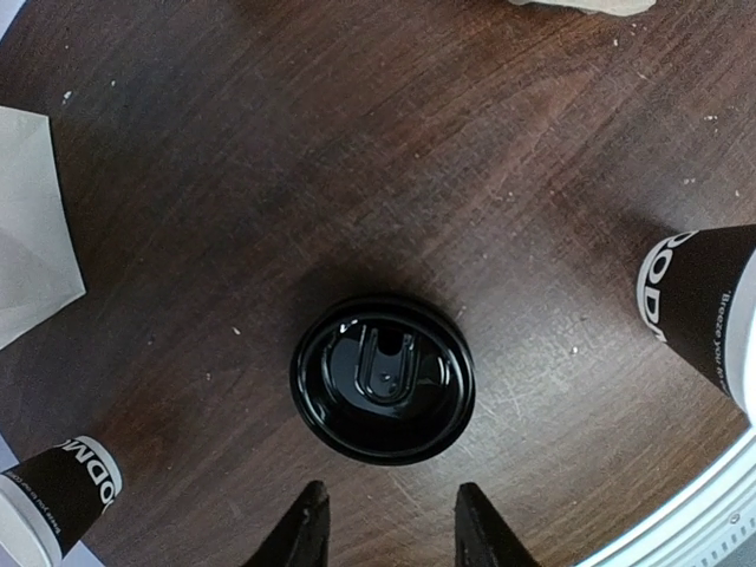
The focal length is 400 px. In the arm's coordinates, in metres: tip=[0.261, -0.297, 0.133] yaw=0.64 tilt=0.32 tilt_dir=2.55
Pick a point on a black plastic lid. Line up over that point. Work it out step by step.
Black plastic lid: at (384, 383)
Going straight down, the gripper lands at: (415, 374)
Error right in the image: about -0.016 m
Error up in the image: about -0.005 m
Image right, in the arm's axes = (cos(yaw), sin(yaw)) = (cos(0.64), sin(0.64)) = (0.802, 0.597)
Image up, in the arm's axes = (-sin(yaw), cos(yaw)) = (-0.597, 0.802)
Move = error right * image right + error up * image up = -0.016 * (0.802, 0.597) + (-0.005) * (-0.597, 0.802) = (-0.010, -0.014) m
New position = tip + move = (0.261, -0.297) + (-0.010, -0.014) = (0.251, -0.311) m
Distance to move = sqrt((-0.010)^2 + (-0.014)^2) = 0.017 m
Lined up already (within 0.02 m)? 0.017 < 0.02, so yes
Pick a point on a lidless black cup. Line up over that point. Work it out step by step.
Lidless black cup: at (697, 280)
Going straight down, the gripper lands at: (415, 374)
Error right in the image: about 0.121 m
Error up in the image: about 0.055 m
Image right, in the arm's axes = (cos(yaw), sin(yaw)) = (cos(0.64), sin(0.64)) = (0.802, 0.597)
Image up, in the arm's axes = (-sin(yaw), cos(yaw)) = (-0.597, 0.802)
Move = error right * image right + error up * image up = 0.121 * (0.802, 0.597) + 0.055 * (-0.597, 0.802) = (0.064, 0.116) m
New position = tip + move = (0.261, -0.297) + (0.064, 0.116) = (0.325, -0.181) m
Distance to move = sqrt(0.064^2 + 0.116^2) = 0.132 m
Lined up already (within 0.02 m)? 0.132 >= 0.02, so no
